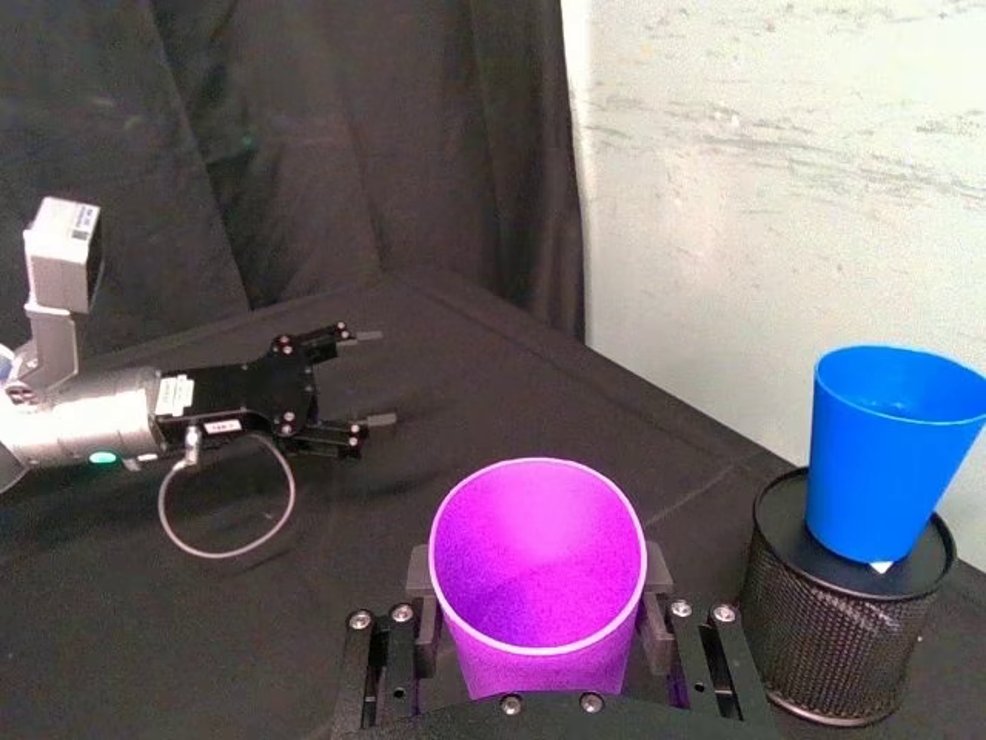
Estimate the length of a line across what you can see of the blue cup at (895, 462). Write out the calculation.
Real size ≈ 9.4 cm
Opposite edges: (889, 562), (903, 348)
Apparent size = √((903 − 889)² + (562 − 348)²) = 214 px
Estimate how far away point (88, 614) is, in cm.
39.5
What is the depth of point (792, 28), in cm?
60.8
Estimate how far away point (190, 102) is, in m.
0.67
